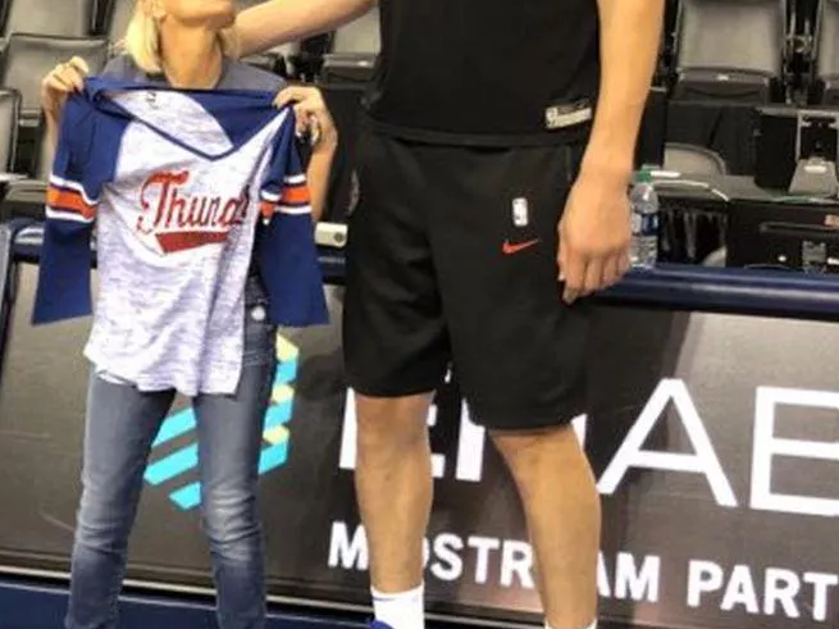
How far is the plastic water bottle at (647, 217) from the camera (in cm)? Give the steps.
Edge pixels: (645, 166), (644, 268)
Physical size ~ 22.9 cm
Size in pixels = sqrt((645 - 644)**2 + (268 - 166)**2) = 102 px
Focal length ~ 1640 px
Depth = focal length * physical size / size in pixels = 1640 * 22.9 / 102 = 368.2 cm
